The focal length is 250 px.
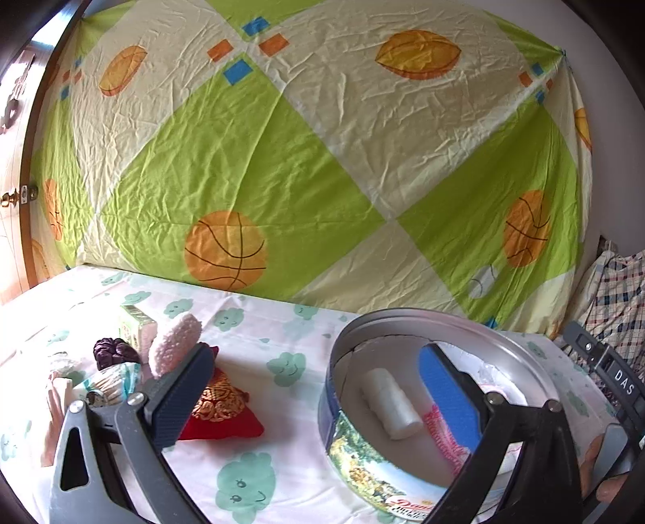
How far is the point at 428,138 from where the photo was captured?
0.974 ft

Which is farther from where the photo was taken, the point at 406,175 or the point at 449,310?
the point at 449,310

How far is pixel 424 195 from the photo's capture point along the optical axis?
0.332 metres

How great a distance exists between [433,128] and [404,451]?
0.408 metres

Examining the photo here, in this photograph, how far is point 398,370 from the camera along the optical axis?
27.8cm

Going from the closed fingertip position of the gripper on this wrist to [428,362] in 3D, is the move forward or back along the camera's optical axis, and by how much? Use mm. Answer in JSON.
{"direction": "back", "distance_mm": 30}

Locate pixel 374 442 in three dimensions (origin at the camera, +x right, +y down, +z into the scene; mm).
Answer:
(52, 147, 177)

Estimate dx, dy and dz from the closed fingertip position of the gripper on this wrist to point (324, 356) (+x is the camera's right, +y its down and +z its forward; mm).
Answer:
(12, 69, 174)

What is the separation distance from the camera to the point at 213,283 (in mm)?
416

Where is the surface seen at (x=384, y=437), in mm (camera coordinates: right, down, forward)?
(63, 147, 182)

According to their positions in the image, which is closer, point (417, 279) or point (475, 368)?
point (475, 368)

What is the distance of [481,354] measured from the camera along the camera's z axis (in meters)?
0.289

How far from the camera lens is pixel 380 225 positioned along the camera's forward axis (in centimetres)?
35.7

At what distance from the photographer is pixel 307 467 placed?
0.156 meters

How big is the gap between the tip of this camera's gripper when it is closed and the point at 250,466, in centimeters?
12.9

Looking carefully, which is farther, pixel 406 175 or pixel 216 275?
pixel 216 275

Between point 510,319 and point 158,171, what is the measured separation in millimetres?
736

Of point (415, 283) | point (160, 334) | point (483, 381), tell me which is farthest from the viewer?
point (415, 283)

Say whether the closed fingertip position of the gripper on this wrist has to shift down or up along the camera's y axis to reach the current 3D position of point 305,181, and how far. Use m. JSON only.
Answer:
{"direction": "up", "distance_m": 0.167}

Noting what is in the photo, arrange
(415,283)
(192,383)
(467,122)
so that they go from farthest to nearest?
(415,283) → (467,122) → (192,383)

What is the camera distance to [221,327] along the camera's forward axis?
1.089ft

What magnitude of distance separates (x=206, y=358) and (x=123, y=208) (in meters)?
0.434

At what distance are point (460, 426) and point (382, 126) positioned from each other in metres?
0.353

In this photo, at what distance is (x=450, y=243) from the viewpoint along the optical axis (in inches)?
14.79

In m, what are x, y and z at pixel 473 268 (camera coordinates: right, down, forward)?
(0.287, -0.013, 0.381)

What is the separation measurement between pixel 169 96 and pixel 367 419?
0.531m
